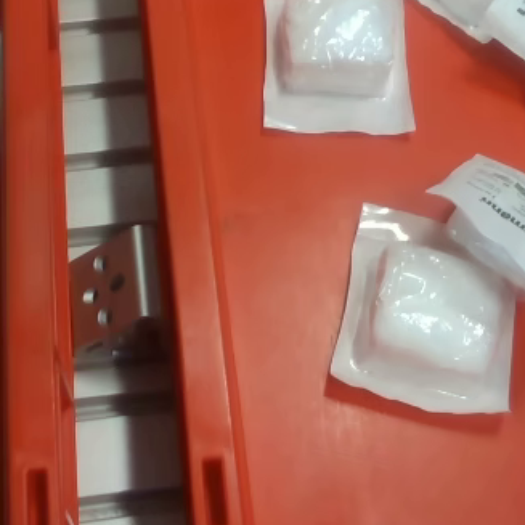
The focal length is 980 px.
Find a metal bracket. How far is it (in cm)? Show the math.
Location: (113, 280)
Opposite edges: (112, 238), (119, 353)
Apparent size = sqrt((119 - 112)**2 + (353 - 238)**2) = 115 px
Physical size ~ 4.8 cm
Distance from the camera = focal length * physical size / apparent size = 980 * 4.8 / 115 = 40.9 cm
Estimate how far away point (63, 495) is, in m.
0.33
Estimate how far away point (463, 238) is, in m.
0.39
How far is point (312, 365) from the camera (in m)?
0.41
